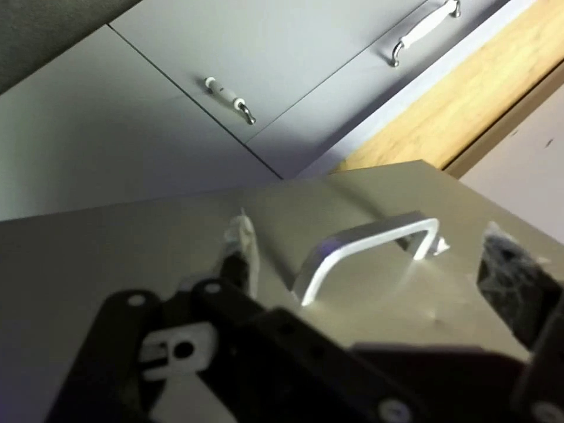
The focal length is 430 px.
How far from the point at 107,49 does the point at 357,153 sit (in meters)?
0.527

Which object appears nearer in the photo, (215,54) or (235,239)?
(235,239)

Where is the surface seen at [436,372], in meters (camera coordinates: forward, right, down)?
(0.089, 0.032, 0.033)

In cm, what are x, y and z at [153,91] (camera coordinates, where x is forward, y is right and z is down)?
(65.9, -19.7, -18.3)

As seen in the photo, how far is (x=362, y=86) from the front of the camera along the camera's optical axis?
0.526 m

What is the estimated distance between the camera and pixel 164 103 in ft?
2.090

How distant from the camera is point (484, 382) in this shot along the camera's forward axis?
8.7 centimetres

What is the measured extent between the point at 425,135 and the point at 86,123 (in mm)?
499

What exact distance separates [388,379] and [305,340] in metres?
0.019

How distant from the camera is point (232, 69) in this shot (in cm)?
62.3

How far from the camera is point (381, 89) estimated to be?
514 mm

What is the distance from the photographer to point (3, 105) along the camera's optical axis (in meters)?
0.755

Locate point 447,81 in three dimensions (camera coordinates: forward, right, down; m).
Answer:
(0.486, 0.185, -0.146)

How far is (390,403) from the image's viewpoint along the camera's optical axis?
70 mm

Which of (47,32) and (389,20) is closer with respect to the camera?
(389,20)

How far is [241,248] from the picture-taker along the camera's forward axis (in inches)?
5.57

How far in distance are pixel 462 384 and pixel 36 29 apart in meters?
1.107

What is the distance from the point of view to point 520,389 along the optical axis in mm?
75

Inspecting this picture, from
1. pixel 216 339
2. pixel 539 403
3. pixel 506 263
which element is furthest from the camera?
pixel 506 263

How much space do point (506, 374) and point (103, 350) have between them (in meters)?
0.083

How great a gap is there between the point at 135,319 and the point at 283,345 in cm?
3.7

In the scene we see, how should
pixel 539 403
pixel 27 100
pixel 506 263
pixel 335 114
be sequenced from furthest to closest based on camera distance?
pixel 27 100 → pixel 335 114 → pixel 506 263 → pixel 539 403

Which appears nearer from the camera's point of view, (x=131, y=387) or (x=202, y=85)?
(x=131, y=387)
